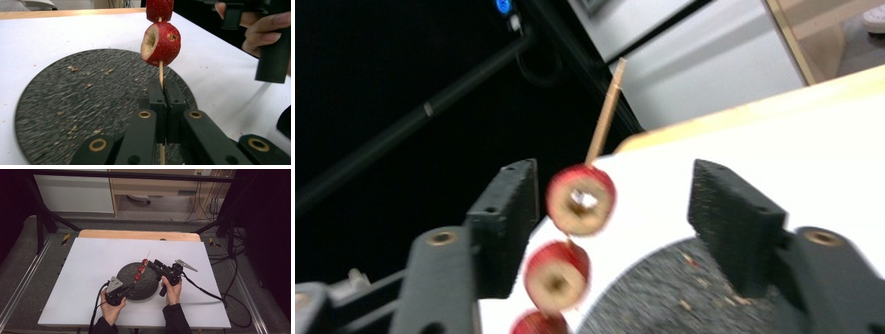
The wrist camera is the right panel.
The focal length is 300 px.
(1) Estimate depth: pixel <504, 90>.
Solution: 143.1 centimeters
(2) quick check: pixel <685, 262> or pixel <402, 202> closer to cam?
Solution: pixel <685, 262>
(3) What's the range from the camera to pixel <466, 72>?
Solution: 133.2 centimeters
